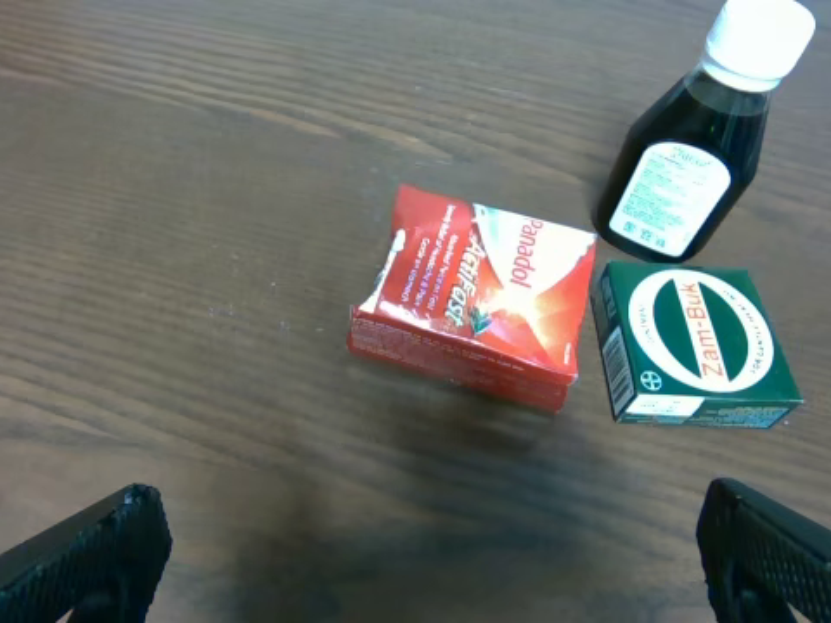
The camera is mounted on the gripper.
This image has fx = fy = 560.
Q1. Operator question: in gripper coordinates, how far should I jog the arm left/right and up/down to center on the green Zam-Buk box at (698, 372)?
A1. 10.4 cm to the right, 3.9 cm down.

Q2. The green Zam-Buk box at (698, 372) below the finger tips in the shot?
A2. No.

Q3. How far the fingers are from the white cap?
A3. Approx. 19.6 cm.

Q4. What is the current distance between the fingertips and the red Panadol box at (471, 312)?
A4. Approx. 11.8 cm.

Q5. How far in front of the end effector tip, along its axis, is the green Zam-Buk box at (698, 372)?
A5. Approx. 10.6 cm.

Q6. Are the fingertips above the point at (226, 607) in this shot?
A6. Yes.

